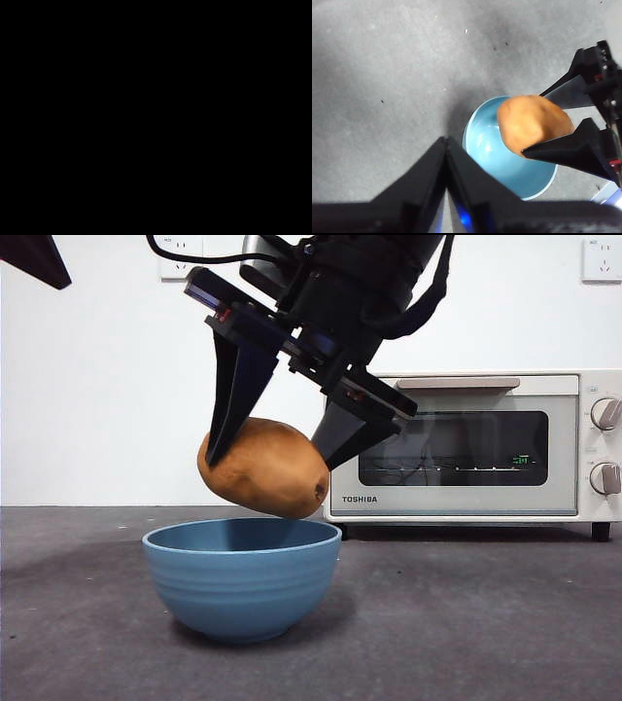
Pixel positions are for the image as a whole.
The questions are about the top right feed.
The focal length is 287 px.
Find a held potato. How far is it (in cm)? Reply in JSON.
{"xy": [532, 122], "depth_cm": 26.8}
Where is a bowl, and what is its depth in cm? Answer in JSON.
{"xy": [491, 152], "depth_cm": 38.2}
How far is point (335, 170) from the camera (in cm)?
32.1
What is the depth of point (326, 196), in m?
0.310
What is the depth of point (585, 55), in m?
0.270
